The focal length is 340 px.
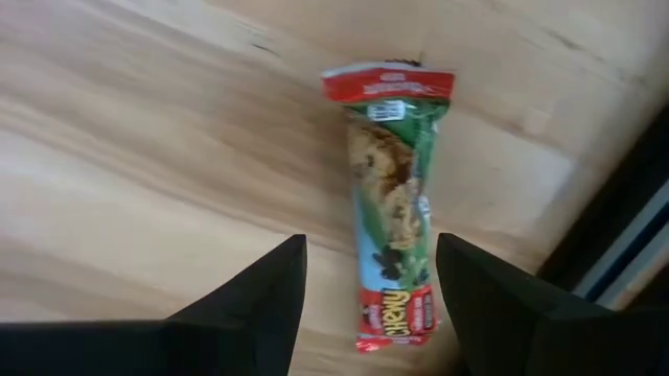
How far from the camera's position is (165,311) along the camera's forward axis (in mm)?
174

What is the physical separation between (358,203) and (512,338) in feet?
0.261

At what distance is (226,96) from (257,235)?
6.4 cm

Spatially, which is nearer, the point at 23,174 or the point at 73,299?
the point at 23,174

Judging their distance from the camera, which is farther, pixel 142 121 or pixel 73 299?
pixel 73 299

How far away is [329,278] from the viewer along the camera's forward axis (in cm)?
17.2

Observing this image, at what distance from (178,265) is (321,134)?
3.77 inches

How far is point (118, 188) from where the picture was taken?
0.481 feet

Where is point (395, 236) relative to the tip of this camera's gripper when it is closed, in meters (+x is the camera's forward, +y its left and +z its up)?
(0.027, -0.012, 0.000)

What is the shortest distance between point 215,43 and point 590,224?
18.6cm

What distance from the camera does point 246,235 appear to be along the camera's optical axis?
0.158m

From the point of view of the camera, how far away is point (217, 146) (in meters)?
0.141

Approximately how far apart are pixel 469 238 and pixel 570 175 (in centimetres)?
5.4

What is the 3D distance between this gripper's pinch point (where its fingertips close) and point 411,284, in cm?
5.0

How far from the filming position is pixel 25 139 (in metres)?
0.136

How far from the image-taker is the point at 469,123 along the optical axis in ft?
0.470

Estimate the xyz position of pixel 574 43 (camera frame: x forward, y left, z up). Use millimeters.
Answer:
(133, -94, 58)

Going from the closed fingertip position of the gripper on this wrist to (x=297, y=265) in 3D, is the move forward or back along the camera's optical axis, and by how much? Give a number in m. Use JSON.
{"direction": "back", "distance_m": 0.021}

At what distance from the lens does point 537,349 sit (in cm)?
5.8

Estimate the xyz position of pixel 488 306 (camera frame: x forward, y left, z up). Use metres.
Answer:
(0.073, -0.033, -0.026)

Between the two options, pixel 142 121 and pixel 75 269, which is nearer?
pixel 142 121

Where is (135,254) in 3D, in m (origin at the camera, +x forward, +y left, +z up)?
(0.160, 0.098, -0.031)

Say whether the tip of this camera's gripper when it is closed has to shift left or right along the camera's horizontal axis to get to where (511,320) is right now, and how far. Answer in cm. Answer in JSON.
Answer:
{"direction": "right", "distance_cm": 2.3}

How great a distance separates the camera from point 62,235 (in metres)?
0.154

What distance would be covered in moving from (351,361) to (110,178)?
160 mm
